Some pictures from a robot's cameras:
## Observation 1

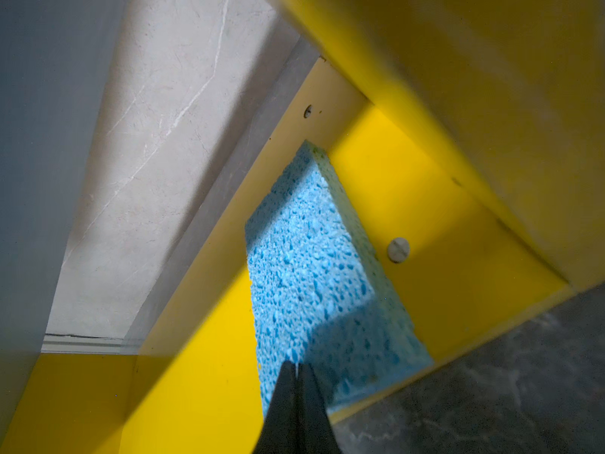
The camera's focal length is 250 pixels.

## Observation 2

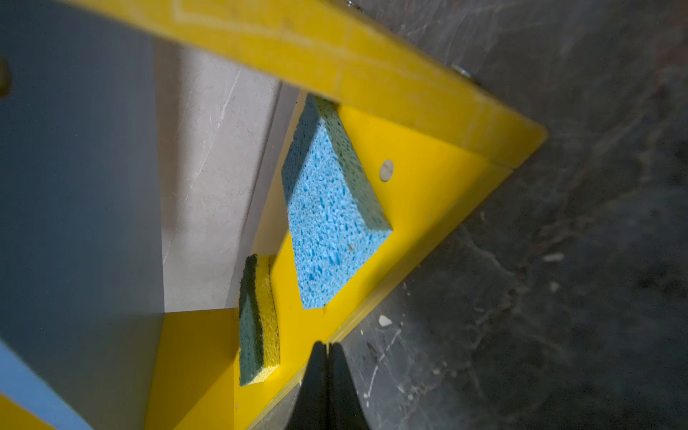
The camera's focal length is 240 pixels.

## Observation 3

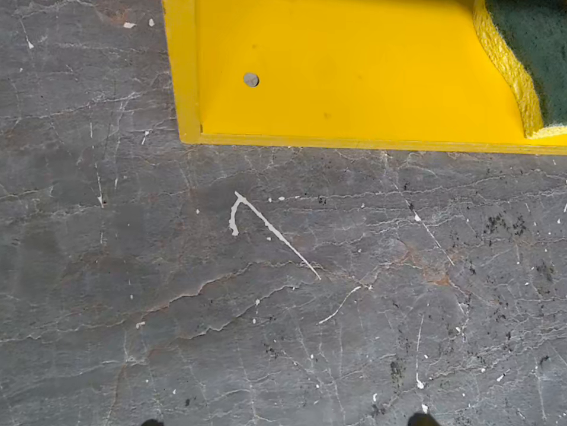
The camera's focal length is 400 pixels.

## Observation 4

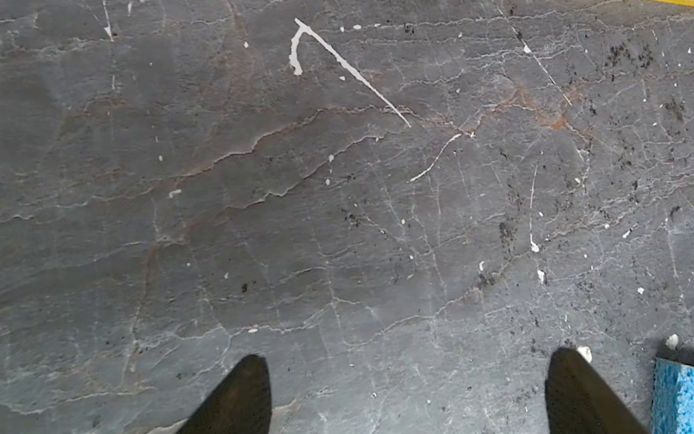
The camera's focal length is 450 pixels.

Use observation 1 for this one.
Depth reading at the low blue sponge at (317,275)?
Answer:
11.0 cm
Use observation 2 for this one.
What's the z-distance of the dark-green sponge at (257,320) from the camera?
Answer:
22.5 cm
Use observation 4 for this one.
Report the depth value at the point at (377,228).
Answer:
20.1 cm
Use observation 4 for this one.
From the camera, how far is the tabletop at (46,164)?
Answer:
18.8 cm
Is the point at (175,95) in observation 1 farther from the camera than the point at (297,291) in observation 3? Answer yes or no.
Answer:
yes
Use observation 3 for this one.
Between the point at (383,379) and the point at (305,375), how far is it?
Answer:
4.5 cm
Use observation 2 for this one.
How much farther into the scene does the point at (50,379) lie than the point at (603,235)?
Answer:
3.9 cm
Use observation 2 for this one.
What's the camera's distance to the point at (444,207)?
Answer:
8.6 cm
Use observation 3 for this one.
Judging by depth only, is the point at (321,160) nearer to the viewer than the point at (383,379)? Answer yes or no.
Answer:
no
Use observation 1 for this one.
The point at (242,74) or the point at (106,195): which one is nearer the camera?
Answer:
the point at (242,74)
